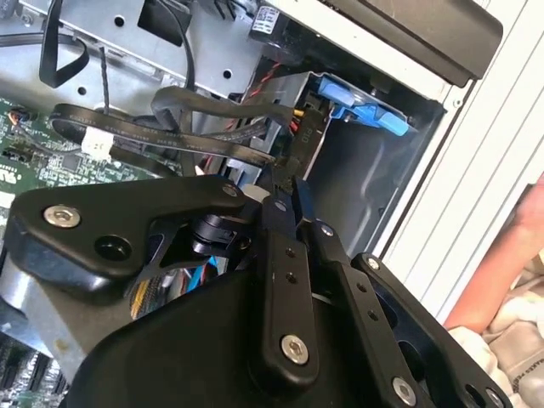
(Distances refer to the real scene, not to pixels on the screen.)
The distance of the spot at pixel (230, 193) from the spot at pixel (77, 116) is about 7 cm.
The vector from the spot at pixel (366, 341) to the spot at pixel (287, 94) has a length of 13 cm.
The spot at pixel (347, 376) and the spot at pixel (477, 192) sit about 40 cm from each other.
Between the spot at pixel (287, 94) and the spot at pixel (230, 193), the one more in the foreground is the spot at pixel (230, 193).
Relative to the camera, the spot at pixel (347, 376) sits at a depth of 7 cm.
